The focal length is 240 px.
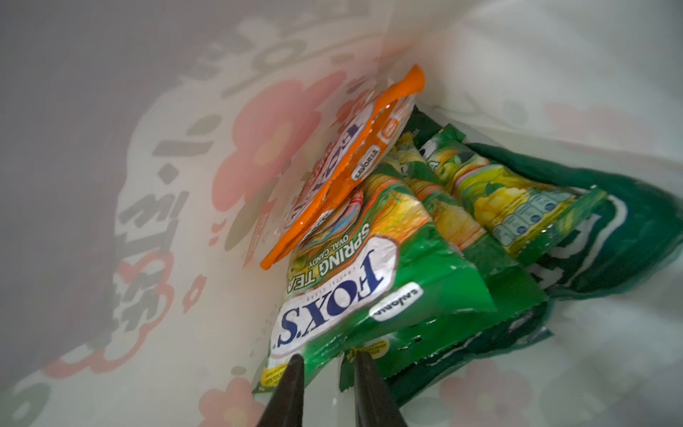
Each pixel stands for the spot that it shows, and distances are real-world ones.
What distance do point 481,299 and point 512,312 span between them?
1.38 inches

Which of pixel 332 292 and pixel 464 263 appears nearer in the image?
pixel 464 263

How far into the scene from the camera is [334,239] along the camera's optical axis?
0.499ft

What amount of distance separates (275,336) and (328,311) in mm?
42

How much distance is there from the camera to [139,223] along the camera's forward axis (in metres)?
0.093

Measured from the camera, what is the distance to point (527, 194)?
13.9 cm

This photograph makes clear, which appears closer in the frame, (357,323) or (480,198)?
(357,323)

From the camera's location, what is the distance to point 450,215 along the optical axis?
0.154 meters

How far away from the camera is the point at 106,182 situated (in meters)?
0.074

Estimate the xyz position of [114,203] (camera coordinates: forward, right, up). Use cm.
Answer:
(8.0, -7.2, 0.8)

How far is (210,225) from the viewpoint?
137 mm

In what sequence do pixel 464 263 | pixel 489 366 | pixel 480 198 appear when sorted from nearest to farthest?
1. pixel 464 263
2. pixel 489 366
3. pixel 480 198

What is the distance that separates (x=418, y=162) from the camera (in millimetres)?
189

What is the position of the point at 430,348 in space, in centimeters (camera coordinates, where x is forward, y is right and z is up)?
(14.3, 6.1, -6.6)

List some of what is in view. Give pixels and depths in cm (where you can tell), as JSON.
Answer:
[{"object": "paper bag", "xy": [147, 184], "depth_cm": 8.7}, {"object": "orange packet", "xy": [343, 166], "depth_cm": 14.7}, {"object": "dark green crisp bag", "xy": [628, 229]}]

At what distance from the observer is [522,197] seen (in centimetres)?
14.0

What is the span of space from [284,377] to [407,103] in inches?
5.39

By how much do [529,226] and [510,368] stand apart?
0.239 feet
